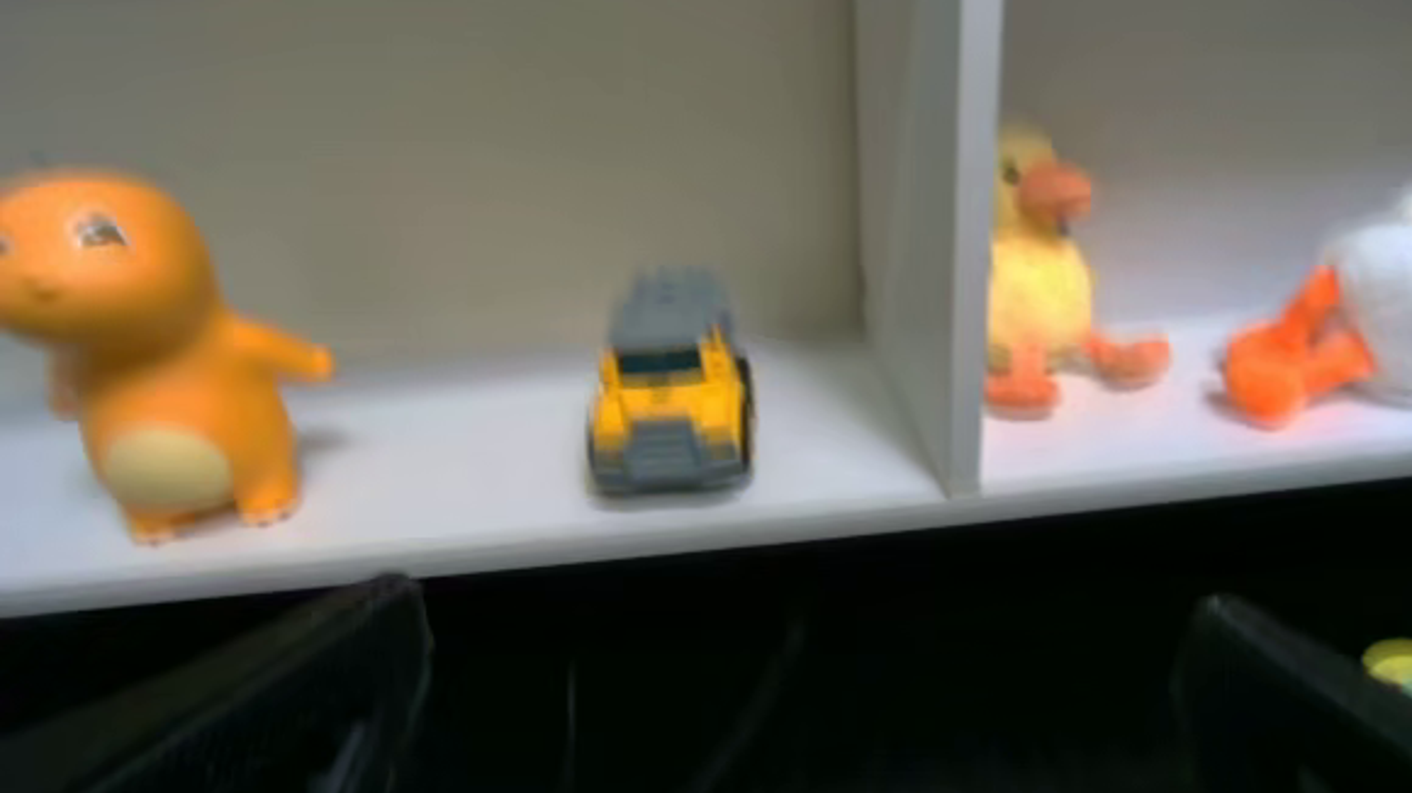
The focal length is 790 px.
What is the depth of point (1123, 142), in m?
0.390
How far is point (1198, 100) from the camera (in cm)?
38.6
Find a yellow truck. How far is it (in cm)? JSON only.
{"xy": [673, 400], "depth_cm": 30.1}
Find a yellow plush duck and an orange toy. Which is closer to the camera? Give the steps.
Yellow plush duck: at (1048, 339), depth ~ 35.5 cm
Orange toy: at (171, 366), depth ~ 28.3 cm
Compare the depths: 28.3 < 35.5
Answer: orange toy
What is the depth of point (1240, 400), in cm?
32.0
